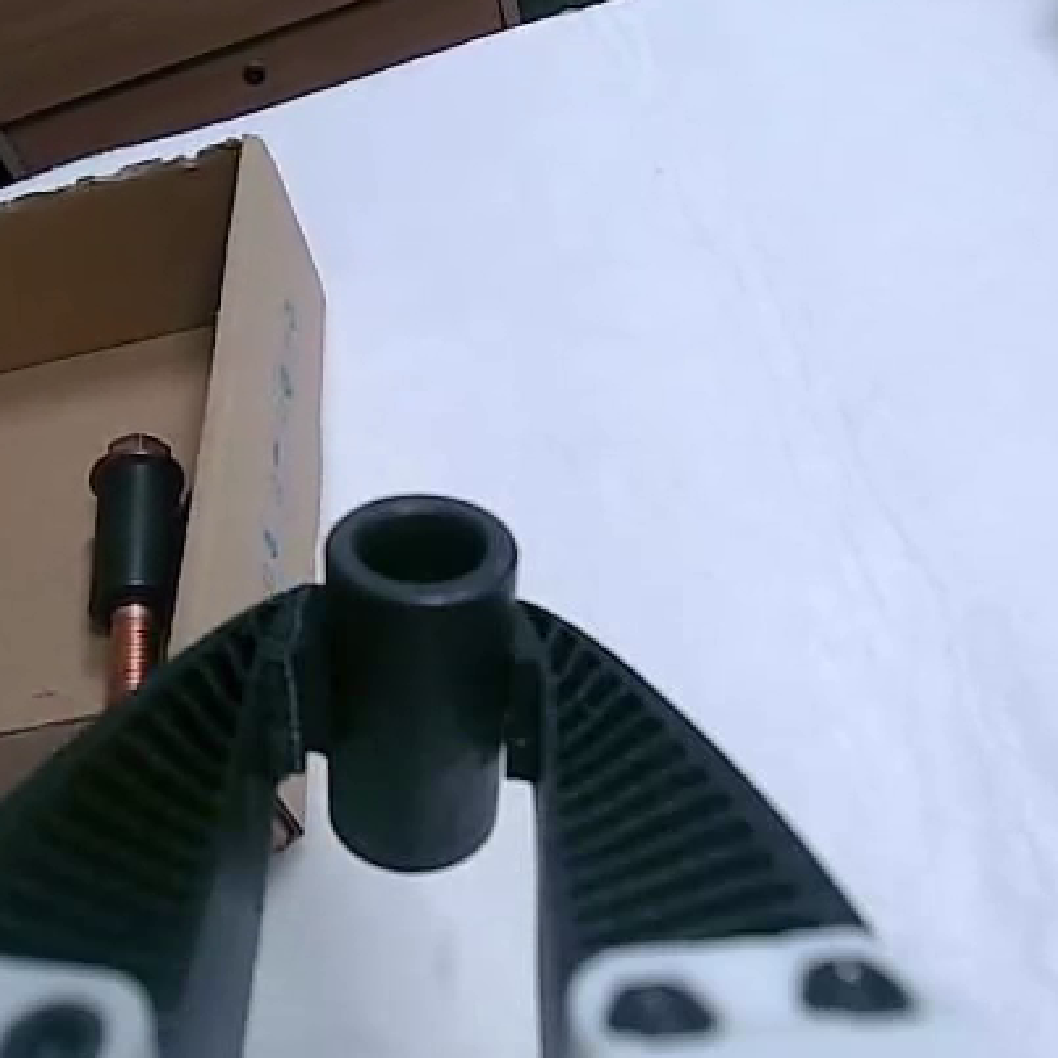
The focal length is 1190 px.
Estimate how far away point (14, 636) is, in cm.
25.5
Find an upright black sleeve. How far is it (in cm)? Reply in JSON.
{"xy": [423, 676], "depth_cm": 11.8}
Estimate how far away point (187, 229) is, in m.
0.273
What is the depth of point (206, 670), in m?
0.113
